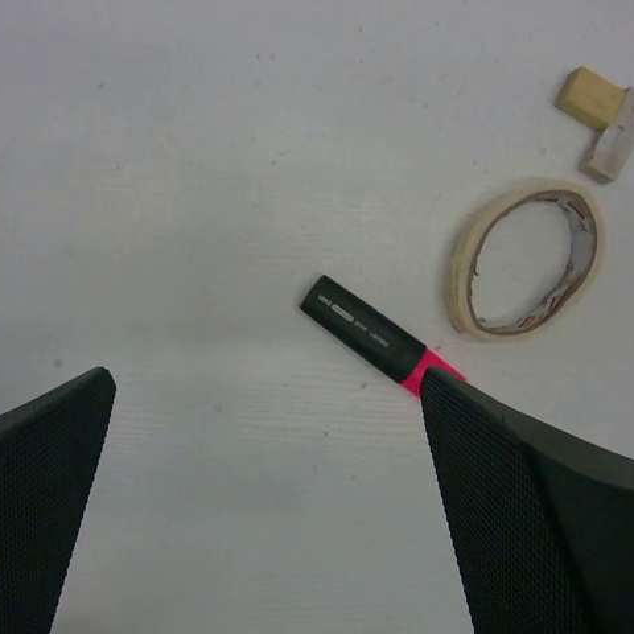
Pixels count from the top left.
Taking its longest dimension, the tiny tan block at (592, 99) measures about 0.036 metres.
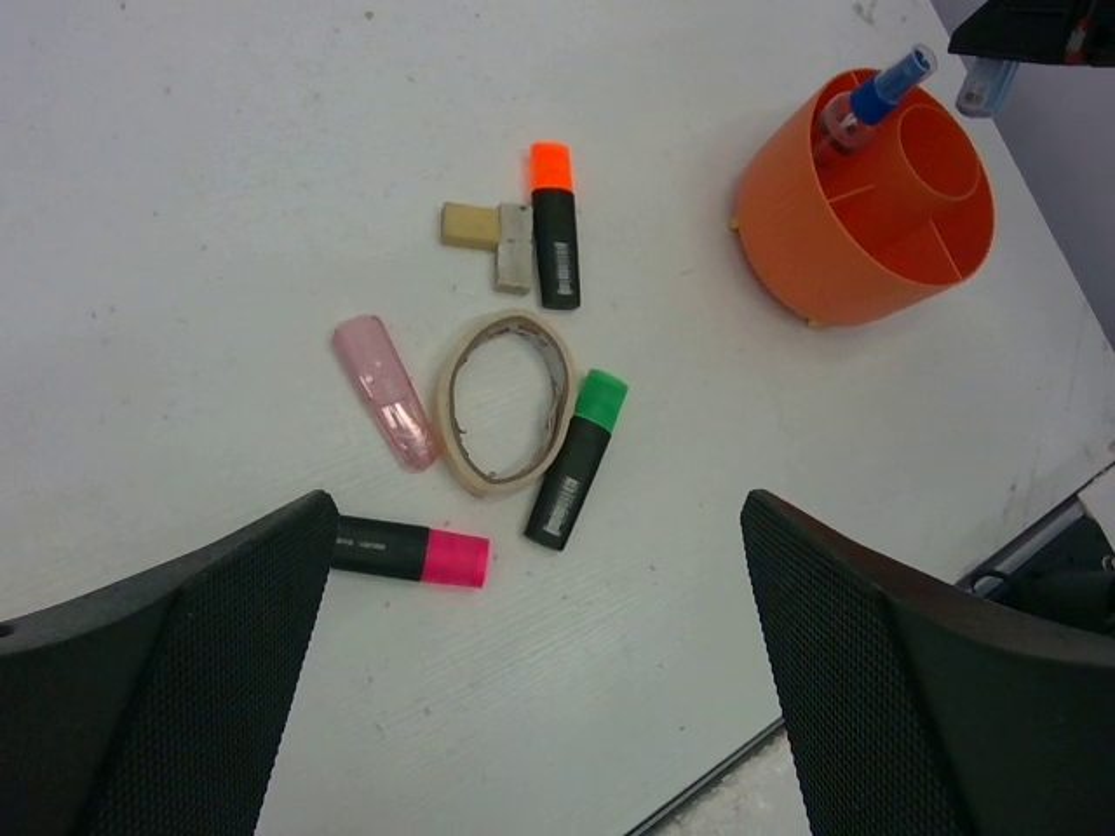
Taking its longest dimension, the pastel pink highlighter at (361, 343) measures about 0.086 metres.
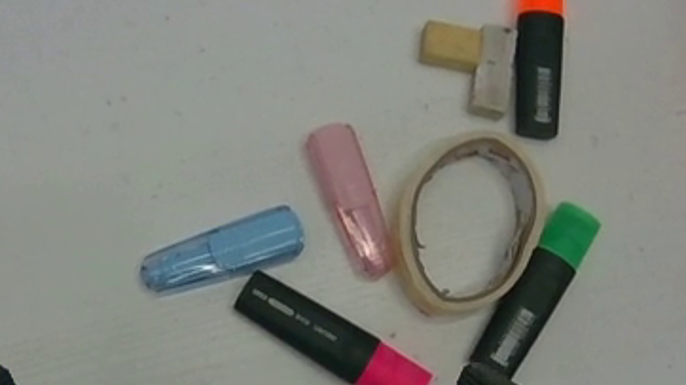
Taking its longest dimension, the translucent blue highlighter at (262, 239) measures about 0.084 metres.
